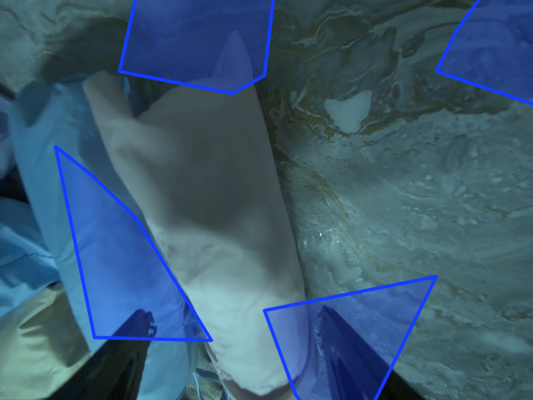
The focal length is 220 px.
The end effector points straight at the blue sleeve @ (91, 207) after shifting 6.0 cm to the left and 4.3 cm up.
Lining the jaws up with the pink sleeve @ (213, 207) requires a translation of 0.9 cm to the left and 4.8 cm up.
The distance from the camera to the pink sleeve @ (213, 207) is 8.2 cm.
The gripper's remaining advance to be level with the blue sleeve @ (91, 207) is 1.8 cm.
